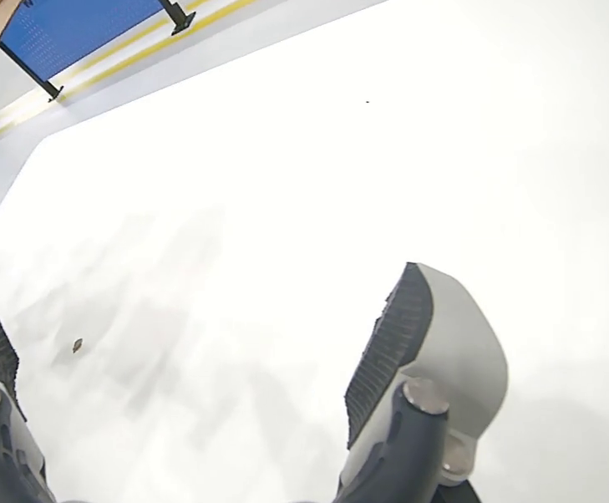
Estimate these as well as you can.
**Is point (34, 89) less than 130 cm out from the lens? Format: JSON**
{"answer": false}

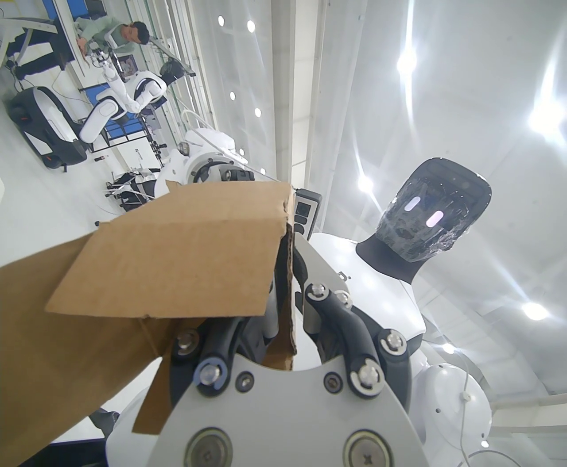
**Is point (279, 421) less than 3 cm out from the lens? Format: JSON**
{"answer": false}

